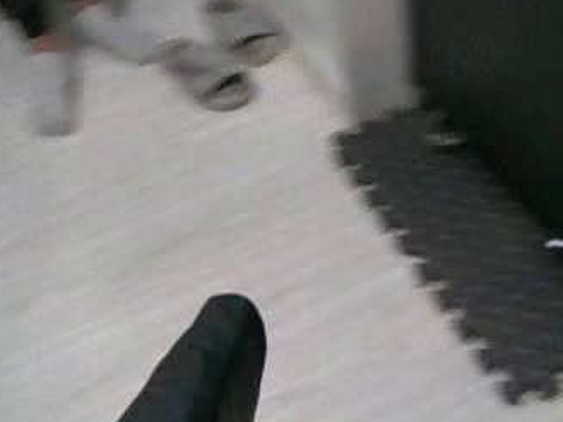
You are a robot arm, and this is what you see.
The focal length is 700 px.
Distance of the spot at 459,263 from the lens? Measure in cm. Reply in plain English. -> The z-distance from the camera to the spot at 459,263 is 97.6cm.
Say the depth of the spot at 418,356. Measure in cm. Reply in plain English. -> The spot at 418,356 is at a depth of 91.0cm.
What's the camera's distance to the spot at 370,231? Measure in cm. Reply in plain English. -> The spot at 370,231 is at a depth of 107.4cm.
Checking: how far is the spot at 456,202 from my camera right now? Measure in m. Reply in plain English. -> The spot at 456,202 has a depth from the camera of 1.048m.
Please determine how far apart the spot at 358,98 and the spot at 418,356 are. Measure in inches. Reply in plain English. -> Between the spot at 358,98 and the spot at 418,356, the distance is 18.1in.
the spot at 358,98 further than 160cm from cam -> no
